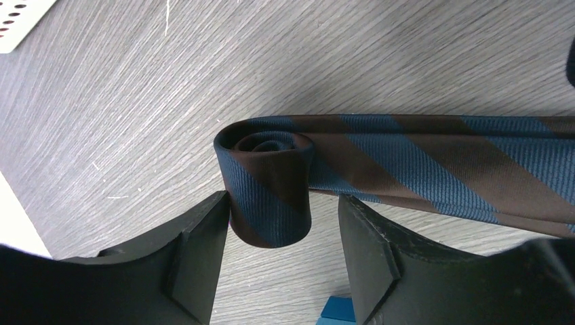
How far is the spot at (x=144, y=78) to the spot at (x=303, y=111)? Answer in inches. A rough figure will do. approx. 6 inches
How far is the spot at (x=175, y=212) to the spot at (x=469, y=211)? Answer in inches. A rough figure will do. approx. 9 inches
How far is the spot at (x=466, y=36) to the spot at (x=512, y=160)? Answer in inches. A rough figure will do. approx. 2 inches
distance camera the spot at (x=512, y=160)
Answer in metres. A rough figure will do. approx. 0.12 metres
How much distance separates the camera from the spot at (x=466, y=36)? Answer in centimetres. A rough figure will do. approx. 13 centimetres
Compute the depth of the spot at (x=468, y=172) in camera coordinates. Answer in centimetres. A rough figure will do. approx. 13 centimetres
